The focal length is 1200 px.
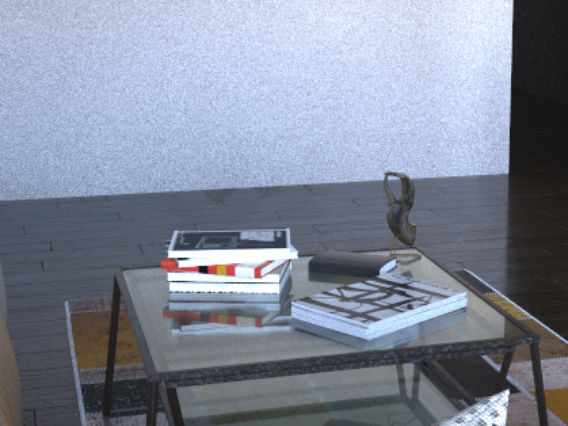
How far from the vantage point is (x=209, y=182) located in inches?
230

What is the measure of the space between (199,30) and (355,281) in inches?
124

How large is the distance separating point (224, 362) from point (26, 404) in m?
1.11

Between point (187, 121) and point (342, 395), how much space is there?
10.8 ft

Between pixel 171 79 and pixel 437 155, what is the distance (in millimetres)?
1382

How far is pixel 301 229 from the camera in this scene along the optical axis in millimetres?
5015

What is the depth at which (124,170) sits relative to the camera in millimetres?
5758

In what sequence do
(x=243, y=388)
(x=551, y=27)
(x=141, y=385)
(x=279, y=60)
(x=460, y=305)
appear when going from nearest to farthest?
(x=460, y=305) → (x=243, y=388) → (x=141, y=385) → (x=279, y=60) → (x=551, y=27)

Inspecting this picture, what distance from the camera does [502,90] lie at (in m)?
6.07

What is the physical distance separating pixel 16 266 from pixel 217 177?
1524 millimetres

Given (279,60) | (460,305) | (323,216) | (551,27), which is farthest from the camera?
(551,27)

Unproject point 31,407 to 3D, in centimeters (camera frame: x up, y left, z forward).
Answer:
(-50, 64, 316)

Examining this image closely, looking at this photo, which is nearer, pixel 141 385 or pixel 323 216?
pixel 141 385

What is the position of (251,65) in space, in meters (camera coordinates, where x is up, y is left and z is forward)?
(0.70, 0.15, 5.78)

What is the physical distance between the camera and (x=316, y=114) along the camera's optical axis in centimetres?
589

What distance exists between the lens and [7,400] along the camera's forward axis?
238 centimetres

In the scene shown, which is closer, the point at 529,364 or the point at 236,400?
the point at 236,400

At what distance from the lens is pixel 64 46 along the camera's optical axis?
5.58 meters

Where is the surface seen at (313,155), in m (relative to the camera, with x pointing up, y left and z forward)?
(0.28, -0.15, 5.93)

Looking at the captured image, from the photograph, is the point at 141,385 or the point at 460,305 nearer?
the point at 460,305

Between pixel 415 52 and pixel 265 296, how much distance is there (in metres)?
3.49

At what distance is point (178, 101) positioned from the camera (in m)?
5.74

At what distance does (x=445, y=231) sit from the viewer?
495 cm
